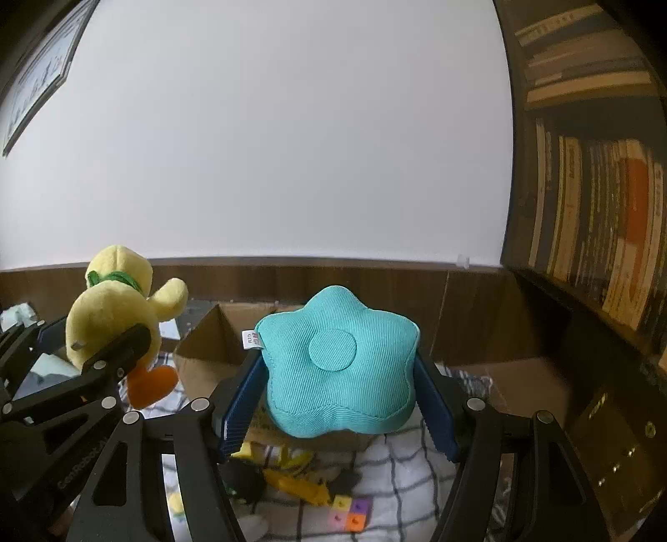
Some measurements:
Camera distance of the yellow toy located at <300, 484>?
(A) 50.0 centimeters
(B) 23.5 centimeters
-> B
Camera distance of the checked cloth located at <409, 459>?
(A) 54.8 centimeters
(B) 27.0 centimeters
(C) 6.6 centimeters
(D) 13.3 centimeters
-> B
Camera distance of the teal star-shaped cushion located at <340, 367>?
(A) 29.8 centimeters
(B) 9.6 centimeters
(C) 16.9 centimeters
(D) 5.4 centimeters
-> B
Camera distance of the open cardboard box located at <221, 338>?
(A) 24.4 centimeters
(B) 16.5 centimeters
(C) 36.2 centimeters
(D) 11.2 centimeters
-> C
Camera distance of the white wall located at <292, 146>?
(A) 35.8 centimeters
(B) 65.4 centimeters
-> A
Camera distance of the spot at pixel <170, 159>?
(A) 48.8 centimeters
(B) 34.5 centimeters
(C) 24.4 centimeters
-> B
